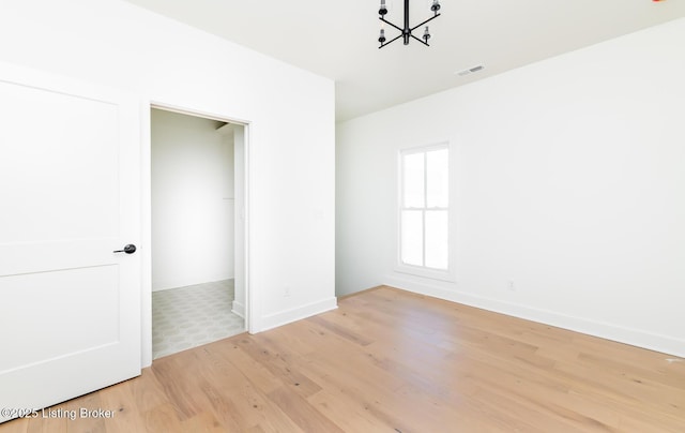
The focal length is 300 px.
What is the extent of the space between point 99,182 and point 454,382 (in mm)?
2971

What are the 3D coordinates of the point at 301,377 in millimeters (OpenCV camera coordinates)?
(-315, 1232, 2268)

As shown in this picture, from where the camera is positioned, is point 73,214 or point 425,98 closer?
point 73,214

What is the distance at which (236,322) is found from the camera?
337cm

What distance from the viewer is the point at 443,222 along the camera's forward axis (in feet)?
14.0

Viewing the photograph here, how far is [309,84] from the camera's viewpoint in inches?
140

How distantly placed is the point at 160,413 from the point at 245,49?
313cm

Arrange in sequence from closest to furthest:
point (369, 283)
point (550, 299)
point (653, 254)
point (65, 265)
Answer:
point (65, 265) → point (653, 254) → point (550, 299) → point (369, 283)

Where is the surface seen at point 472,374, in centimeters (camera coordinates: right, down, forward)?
(101, 123, 231)

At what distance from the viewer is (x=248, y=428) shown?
175cm

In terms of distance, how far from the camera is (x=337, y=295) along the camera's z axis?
601 cm

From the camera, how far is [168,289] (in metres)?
4.66

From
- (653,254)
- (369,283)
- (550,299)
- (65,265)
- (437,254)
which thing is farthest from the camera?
(369,283)

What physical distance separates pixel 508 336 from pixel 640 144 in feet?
7.15

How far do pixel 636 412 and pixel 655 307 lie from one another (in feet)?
4.32

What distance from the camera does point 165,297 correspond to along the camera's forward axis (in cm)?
427

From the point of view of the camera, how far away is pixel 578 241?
3.09 metres

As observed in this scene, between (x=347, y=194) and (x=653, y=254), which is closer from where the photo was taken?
(x=653, y=254)

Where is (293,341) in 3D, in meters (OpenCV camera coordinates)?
(-0.47, 1.21, 2.89)

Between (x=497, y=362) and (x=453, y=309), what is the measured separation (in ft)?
4.26

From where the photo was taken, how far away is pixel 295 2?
2.33m

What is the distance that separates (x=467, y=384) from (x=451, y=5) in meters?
2.90

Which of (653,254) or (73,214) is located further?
(653,254)
